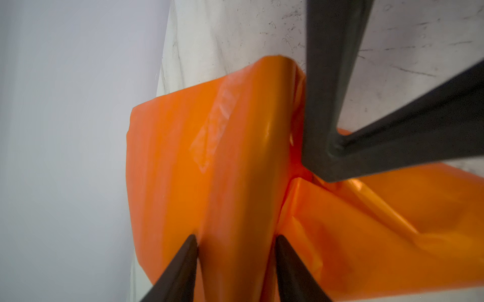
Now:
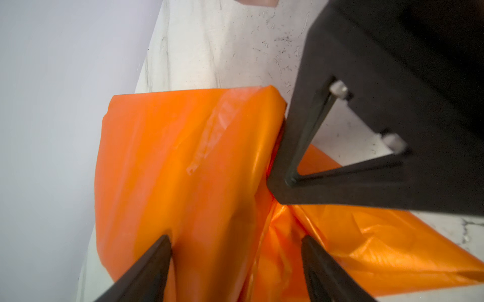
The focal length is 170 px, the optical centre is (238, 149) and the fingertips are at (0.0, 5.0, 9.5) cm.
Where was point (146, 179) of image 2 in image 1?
[163, 181]
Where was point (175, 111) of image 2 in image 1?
[182, 109]
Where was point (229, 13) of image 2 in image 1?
[232, 2]
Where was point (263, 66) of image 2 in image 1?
[272, 49]
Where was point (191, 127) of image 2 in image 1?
[198, 123]
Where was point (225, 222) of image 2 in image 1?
[238, 218]
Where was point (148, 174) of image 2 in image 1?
[164, 176]
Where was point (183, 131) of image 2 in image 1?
[191, 128]
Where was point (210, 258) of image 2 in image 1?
[230, 257]
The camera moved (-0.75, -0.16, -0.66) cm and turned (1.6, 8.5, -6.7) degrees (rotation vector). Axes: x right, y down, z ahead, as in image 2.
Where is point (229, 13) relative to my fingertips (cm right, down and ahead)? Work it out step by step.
Same point in image 1: (232, 2)
Lens distortion: small
Without the rotation = (232, 2) rotated by (-1.6, -8.5, 6.7) degrees = (224, 8)
Shift in x = 224 - 229 = -5 px, too small to triangulate
Estimated depth ≈ 22.4 cm
Right of the camera ≈ -1.1 cm
Down from the camera ≈ -16.9 cm
From the fingertips = (right, down, depth) - fingertips = (-1.1, -16.9, 22.4) - (0.0, 5.0, 9.5) = (-1.1, -21.9, 12.9) cm
Is that point where the fingertips would close? no
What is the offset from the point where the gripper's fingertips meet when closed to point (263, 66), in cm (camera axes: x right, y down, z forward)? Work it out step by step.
Same point in image 1: (272, 49)
Lens distortion: small
Without the rotation = (272, 49) rotated by (-1.6, -8.5, 6.7) degrees = (257, 60)
Shift in x = 257 - 263 = -6 px, too small to triangulate
Estimated depth ≈ 18.0 cm
Right of the camera ≈ 2.6 cm
Down from the camera ≈ -8.3 cm
From the fingertips = (right, down, depth) - fingertips = (2.6, -8.3, 18.0) - (0.0, 5.0, 9.5) = (2.6, -13.3, 8.5) cm
Is that point where the fingertips would close? no
